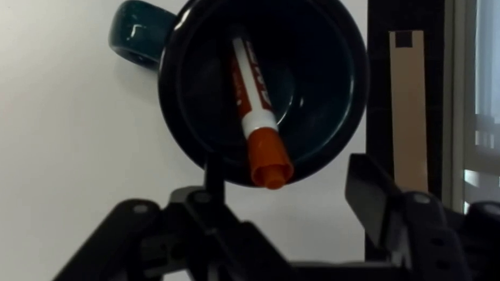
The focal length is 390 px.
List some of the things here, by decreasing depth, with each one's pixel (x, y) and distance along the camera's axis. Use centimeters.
1. beige strip: [406, 49], 103.5 cm
2. orange marker: [271, 167], 17.7 cm

